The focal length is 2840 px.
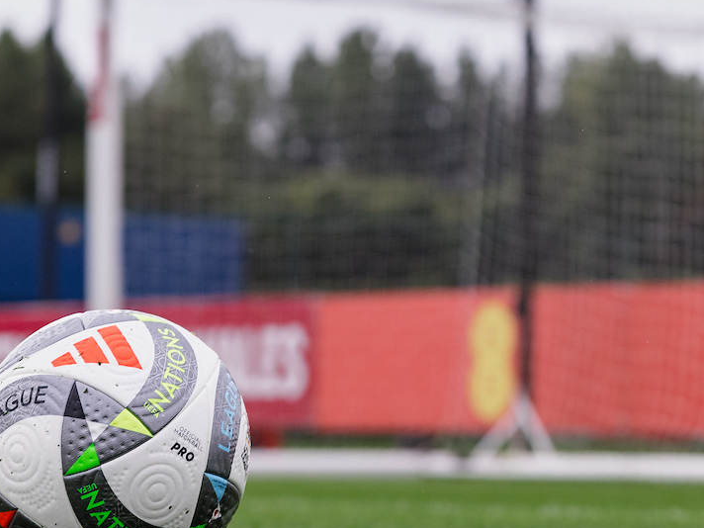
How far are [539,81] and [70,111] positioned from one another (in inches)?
1633

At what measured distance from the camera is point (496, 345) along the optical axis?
22233 mm

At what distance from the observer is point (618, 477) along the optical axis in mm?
16738

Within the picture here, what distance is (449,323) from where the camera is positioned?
22.8 m

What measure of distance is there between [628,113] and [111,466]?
53.1 ft

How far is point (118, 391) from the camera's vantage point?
5.21m

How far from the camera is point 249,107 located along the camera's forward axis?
23.3 meters

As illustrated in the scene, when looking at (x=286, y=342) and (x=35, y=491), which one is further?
(x=286, y=342)

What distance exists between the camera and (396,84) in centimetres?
2205

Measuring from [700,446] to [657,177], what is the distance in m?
2.15

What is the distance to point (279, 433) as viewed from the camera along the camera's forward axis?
78.8ft

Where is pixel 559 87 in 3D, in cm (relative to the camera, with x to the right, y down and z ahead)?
(168, -143, 2293)

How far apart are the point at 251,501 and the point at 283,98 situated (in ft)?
34.7

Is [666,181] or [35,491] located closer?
[35,491]

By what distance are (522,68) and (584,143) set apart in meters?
1.47

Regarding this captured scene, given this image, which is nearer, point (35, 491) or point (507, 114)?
point (35, 491)

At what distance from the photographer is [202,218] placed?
101 feet

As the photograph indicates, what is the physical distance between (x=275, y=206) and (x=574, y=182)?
2.88 m

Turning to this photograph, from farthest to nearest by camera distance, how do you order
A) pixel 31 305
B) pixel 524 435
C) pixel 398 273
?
1. pixel 31 305
2. pixel 398 273
3. pixel 524 435

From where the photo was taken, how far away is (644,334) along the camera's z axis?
20.9 metres

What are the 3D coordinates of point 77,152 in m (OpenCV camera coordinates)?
(-6.33, -2.57, 65.65)

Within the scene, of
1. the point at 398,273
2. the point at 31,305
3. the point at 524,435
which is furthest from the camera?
the point at 31,305

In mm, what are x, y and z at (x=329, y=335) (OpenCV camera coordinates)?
(-178, 574, 22729)
